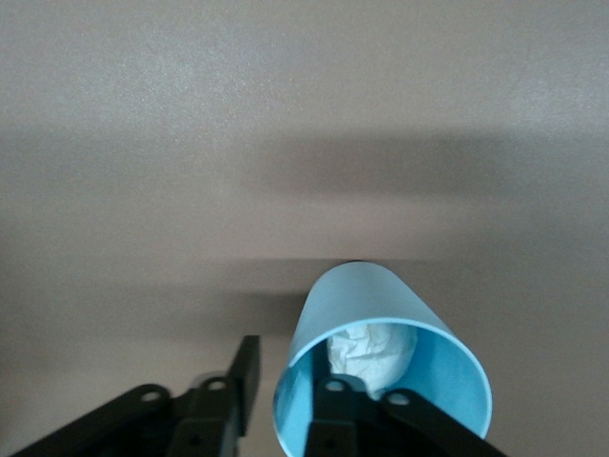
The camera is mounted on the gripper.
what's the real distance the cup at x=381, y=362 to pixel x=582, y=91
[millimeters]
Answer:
161 mm
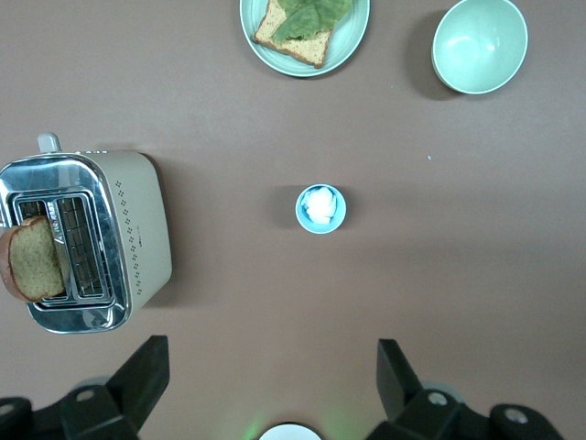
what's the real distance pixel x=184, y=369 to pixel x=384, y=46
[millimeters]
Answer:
701 mm
